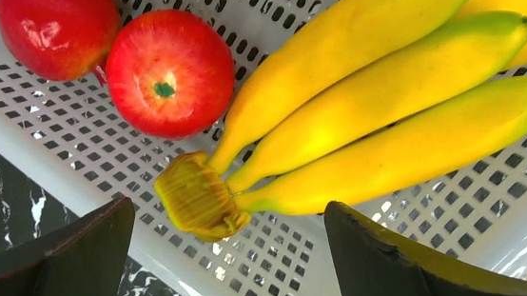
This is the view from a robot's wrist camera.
Question: A crop window starts centred on the image; to move it farther from the red apple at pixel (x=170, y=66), should it slide right or left?
[A] right
[B] left
Answer: [A]

Question: Which side of the frame, left or right, holds the red apple?
[A] right
[B] left
Answer: [B]

